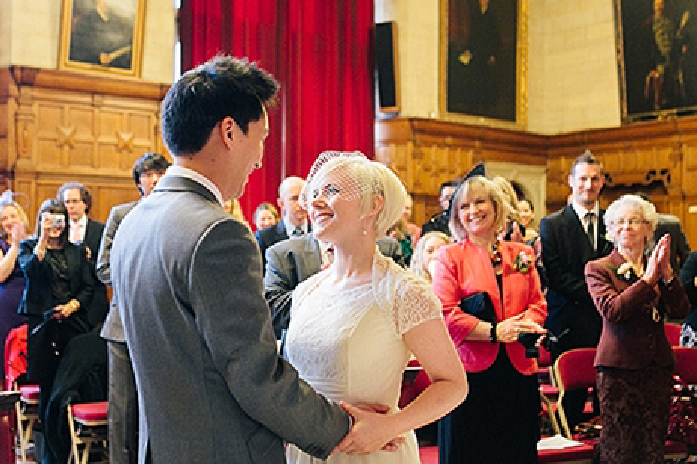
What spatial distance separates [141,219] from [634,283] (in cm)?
297

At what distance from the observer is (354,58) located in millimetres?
12658

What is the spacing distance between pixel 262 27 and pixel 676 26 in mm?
5913

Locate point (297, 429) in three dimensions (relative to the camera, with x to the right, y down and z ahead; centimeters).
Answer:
(-11, 41, 187)

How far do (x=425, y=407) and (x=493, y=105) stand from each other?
11.9 meters

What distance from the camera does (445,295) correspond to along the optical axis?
3.88m

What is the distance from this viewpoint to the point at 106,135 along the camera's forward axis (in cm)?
986

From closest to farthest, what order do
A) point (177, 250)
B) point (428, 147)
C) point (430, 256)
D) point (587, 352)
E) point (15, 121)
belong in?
1. point (177, 250)
2. point (587, 352)
3. point (430, 256)
4. point (15, 121)
5. point (428, 147)

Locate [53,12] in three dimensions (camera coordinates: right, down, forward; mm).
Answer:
(-3149, -2341, 9472)

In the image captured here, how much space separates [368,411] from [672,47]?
1201 cm

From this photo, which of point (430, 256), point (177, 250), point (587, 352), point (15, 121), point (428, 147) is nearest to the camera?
point (177, 250)

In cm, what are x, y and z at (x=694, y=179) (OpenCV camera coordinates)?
(488, -75, 1272)

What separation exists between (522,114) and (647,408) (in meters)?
10.3

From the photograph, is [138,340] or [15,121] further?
[15,121]

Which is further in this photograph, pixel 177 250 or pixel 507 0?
pixel 507 0

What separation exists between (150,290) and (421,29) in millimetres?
11400

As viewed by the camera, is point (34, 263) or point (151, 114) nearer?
point (34, 263)

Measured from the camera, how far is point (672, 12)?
12.9 metres

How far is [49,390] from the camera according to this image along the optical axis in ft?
18.4

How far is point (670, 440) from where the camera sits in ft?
14.9

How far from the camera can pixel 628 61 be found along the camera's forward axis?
526 inches

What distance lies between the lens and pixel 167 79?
1045cm

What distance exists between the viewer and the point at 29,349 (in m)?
5.74
